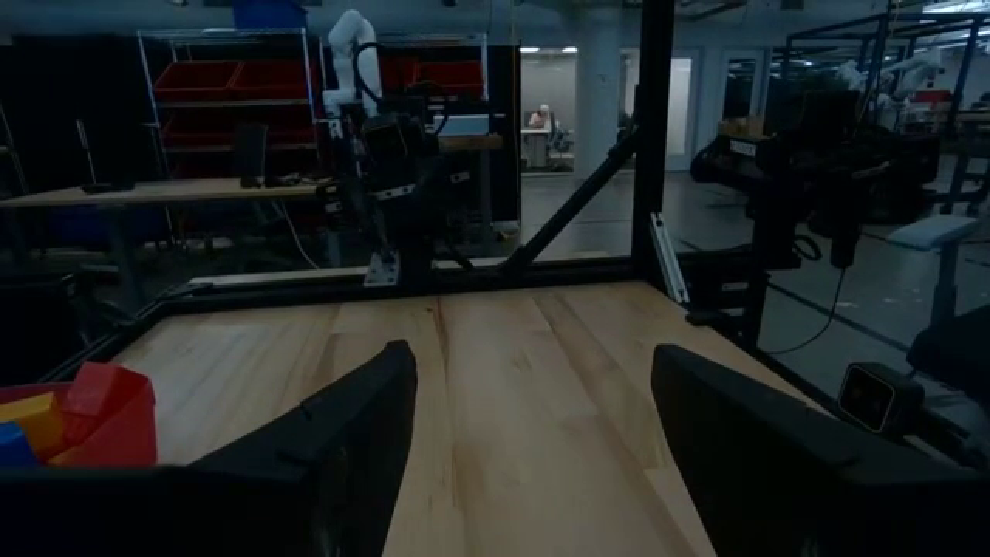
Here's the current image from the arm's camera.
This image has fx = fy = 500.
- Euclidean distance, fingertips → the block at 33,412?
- Distance is 428 mm.
